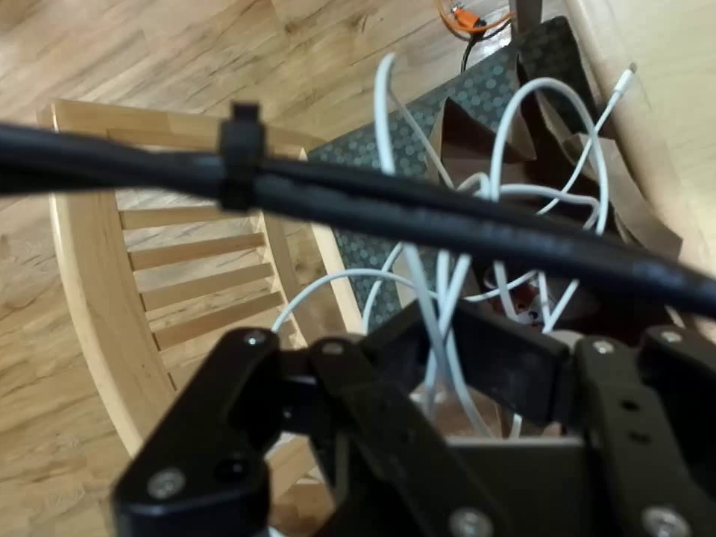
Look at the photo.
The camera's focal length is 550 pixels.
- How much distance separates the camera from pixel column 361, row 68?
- That's 133.8 cm.
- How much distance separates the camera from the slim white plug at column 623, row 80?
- That's 46.2 cm.
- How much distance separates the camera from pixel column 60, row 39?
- That's 159.6 cm.
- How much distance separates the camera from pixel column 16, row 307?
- That's 175.8 cm.
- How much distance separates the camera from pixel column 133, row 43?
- That's 152.4 cm.
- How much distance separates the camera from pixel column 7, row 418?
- That's 182.8 cm.
